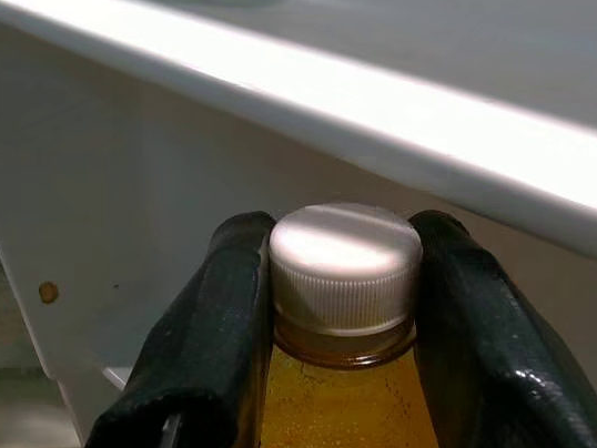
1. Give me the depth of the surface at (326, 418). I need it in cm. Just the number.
8.4
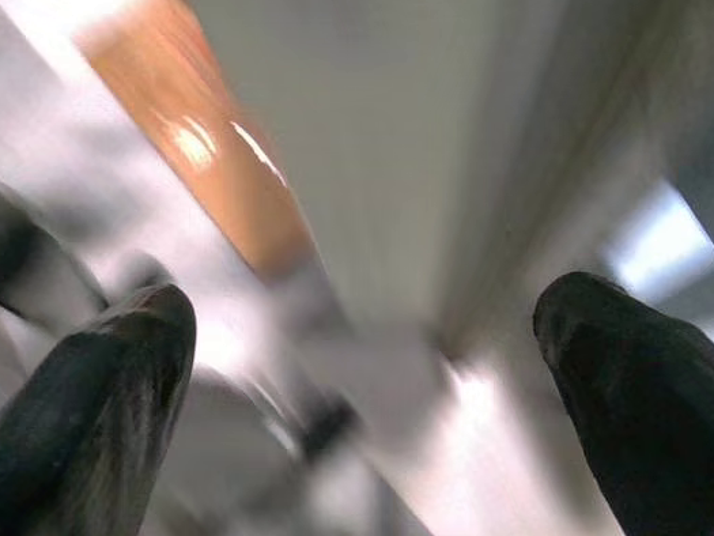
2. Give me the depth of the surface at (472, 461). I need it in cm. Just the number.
66.3
